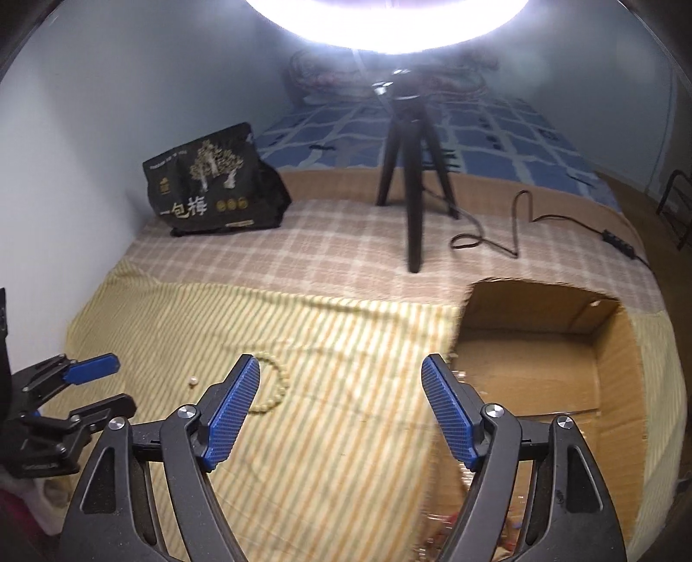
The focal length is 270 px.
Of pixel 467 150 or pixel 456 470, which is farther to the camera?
pixel 467 150

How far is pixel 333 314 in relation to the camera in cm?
25.1

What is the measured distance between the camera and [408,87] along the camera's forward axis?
0.183 metres

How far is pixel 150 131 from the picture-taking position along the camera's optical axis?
0.402 meters

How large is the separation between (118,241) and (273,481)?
53.0 cm

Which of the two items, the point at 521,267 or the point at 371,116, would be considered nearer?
the point at 521,267

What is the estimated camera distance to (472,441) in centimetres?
6.2

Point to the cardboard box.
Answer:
(614, 346)

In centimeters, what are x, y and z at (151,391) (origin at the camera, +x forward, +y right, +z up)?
(22.6, -21.1, -11.6)

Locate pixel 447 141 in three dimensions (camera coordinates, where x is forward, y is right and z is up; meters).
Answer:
(0.503, 0.242, 0.330)

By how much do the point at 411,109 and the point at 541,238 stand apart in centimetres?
22.8

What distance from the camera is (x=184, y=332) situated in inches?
10.56

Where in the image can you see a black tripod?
(411, 173)

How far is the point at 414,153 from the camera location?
21.9 centimetres

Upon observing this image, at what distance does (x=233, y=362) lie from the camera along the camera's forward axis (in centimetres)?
23.9

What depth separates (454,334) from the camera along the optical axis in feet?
0.501

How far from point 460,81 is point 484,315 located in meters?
0.896

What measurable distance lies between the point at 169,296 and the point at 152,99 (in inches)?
18.75

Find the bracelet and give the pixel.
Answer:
[277,385]

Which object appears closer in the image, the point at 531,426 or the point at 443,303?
the point at 531,426
